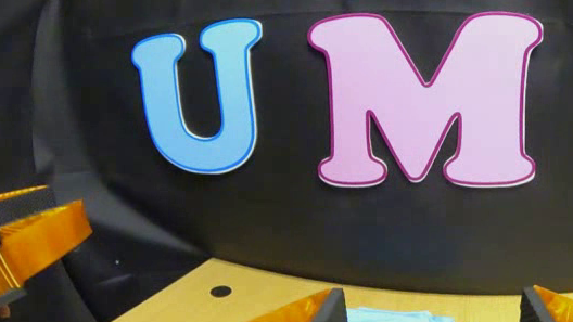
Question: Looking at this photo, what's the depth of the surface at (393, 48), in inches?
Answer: I'd say 18.7 inches.

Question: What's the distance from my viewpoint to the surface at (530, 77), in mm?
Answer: 393 millimetres.

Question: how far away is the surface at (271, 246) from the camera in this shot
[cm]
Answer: The surface at (271, 246) sits about 76.7 centimetres away.

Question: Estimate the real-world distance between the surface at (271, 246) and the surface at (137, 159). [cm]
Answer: That's roughly 39.4 centimetres.

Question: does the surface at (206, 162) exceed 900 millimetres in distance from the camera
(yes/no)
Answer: no

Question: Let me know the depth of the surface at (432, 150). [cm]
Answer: I'd say 49.7 centimetres.

